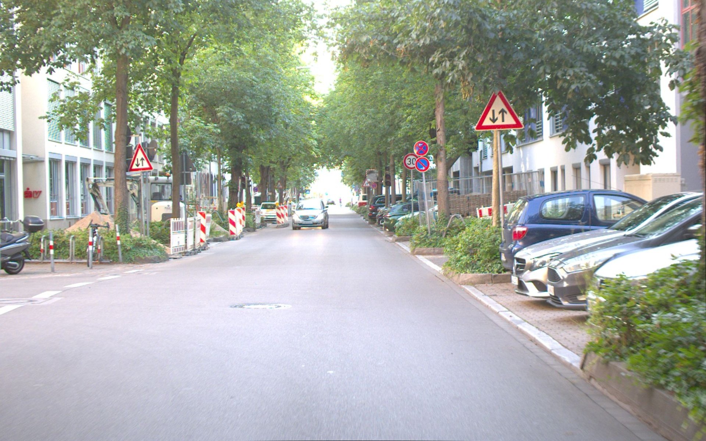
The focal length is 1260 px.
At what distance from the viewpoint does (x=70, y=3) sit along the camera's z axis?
31.2 metres

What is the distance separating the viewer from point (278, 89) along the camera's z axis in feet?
188

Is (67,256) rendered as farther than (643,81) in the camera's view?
Yes

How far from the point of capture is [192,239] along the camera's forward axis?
119 feet

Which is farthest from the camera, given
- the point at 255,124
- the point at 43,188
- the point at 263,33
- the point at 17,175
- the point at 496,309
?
the point at 255,124

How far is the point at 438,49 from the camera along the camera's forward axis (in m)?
22.1

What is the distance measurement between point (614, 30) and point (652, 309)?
40.1 feet

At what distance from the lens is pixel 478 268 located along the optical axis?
21.7 meters

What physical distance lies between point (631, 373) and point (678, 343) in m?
0.71

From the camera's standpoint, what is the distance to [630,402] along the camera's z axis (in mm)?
9157

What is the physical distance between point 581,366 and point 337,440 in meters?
4.00

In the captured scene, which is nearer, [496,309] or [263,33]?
[496,309]

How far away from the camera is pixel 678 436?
783 cm

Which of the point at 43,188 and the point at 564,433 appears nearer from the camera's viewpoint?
the point at 564,433

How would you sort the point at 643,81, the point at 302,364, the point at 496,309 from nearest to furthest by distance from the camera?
the point at 302,364, the point at 496,309, the point at 643,81

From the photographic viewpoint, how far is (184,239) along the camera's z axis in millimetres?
35045

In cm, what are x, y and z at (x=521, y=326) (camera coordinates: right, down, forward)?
(203, 131, 1500)

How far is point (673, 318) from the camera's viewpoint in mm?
9566

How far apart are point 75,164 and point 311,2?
55.0 ft

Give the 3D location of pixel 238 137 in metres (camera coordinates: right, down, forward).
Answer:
(-5.45, -3.80, 61.17)

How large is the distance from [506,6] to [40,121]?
98.4 feet

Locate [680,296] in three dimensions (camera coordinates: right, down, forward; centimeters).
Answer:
(260, 63, 992)

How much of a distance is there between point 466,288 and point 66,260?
1373cm
